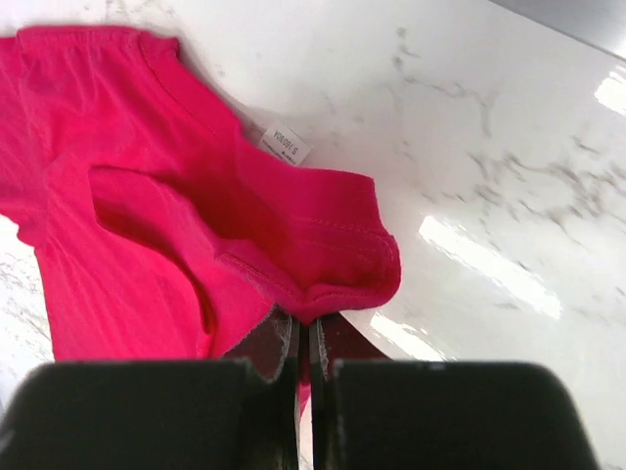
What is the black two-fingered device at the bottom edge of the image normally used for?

Gripping and holding objects

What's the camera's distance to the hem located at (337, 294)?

About 13 cm

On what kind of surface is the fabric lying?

A white marble-patterned surface

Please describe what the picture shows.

A black gripper is positioned at a crumpled bright pinkish-red piece of fabric with a small white tag, lying on a white surface with grey veining.

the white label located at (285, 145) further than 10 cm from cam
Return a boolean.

True

